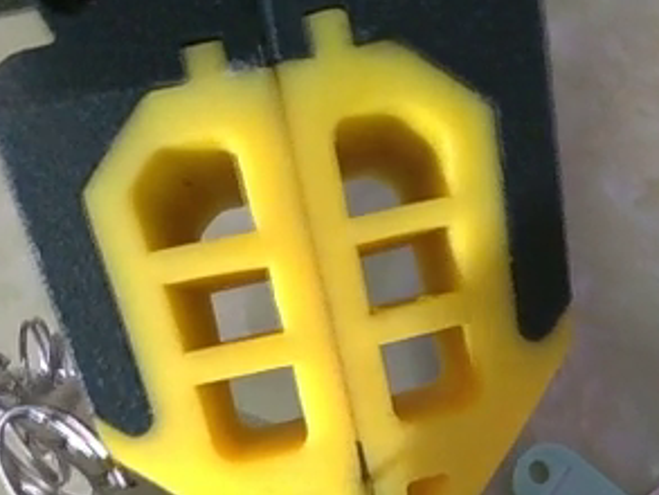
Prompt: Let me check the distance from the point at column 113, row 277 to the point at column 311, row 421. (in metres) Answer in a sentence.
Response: They're about 0.025 metres apart.

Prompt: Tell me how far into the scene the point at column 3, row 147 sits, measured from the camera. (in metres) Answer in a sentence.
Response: The camera is 0.080 metres from the point at column 3, row 147.

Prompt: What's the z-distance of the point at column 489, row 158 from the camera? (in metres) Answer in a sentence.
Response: I'd say 0.085 metres.

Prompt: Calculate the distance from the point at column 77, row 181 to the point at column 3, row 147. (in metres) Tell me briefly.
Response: Straight line: 0.007 metres.

